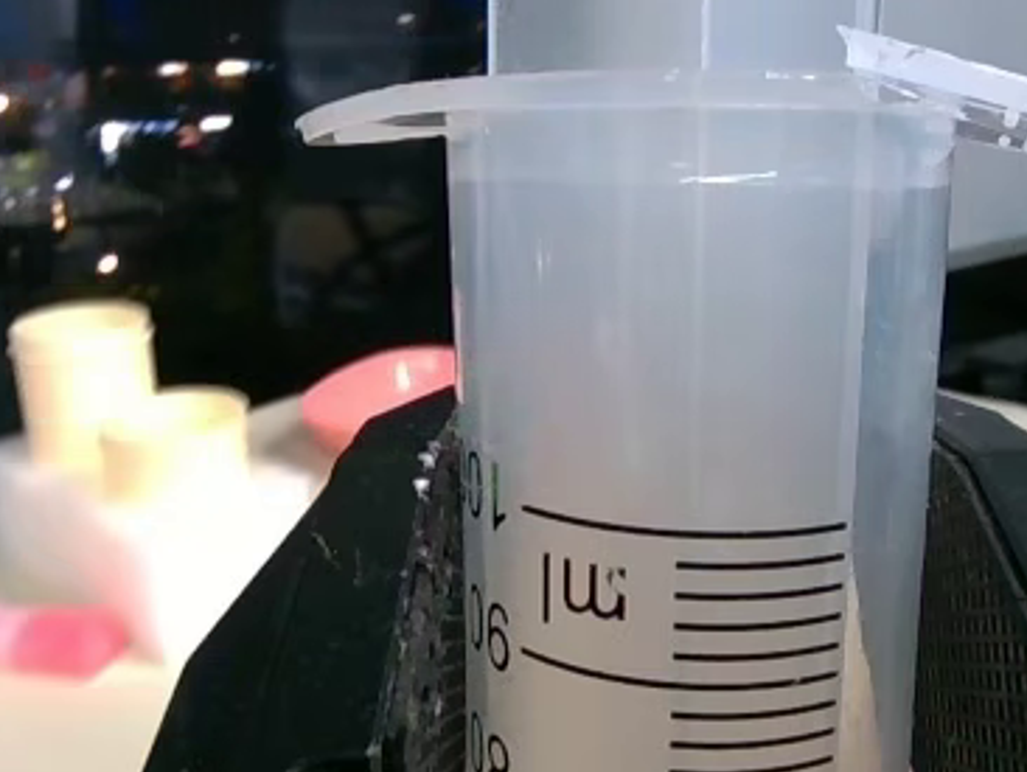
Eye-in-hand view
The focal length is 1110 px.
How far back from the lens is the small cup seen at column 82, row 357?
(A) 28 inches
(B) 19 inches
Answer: (B) 19 inches
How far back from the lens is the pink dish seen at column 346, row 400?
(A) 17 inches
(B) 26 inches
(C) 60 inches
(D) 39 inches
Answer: (B) 26 inches
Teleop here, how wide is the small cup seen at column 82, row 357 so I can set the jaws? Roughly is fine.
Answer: 2 inches
